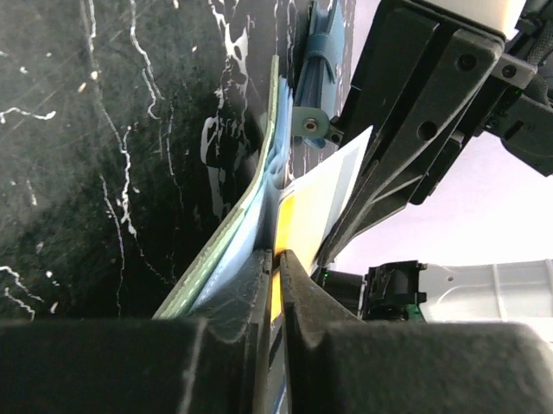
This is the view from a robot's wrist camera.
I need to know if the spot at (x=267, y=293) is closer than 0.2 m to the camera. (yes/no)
Yes

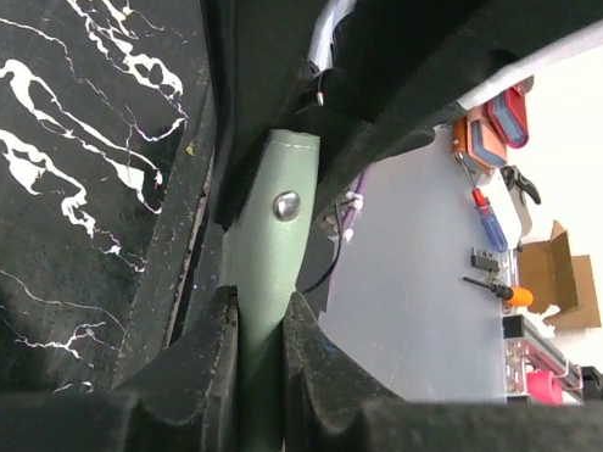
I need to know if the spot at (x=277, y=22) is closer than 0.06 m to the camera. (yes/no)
No

